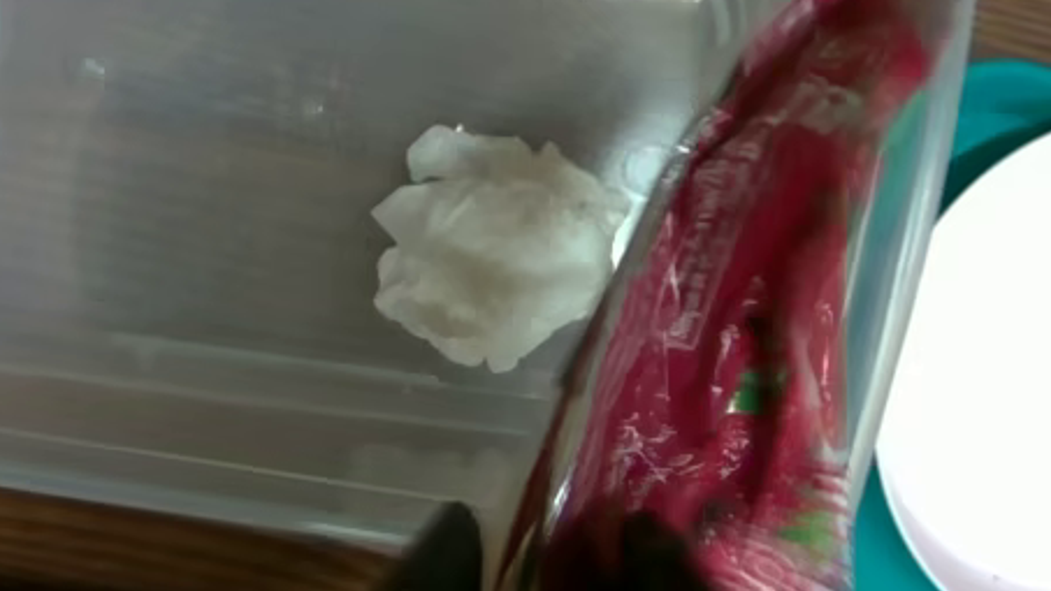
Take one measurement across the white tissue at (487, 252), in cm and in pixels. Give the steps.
Physical size ≈ 7.0 cm
Edges: (433, 343), (552, 144)
Size in the image = √((552 − 433)² + (343 − 144)²) = 232 px
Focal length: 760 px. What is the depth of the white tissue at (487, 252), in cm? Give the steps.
Depth = focal length × physical size ÷ size in the image = 760 × 7.0 ÷ 232 = 22.9 cm
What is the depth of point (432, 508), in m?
0.259
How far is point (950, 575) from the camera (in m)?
0.259
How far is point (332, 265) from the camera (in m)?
0.249
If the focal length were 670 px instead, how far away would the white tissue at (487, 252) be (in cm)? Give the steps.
Depth = focal length × physical size ÷ size in the image = 670 × 7.0 ÷ 232 = 20.2 cm
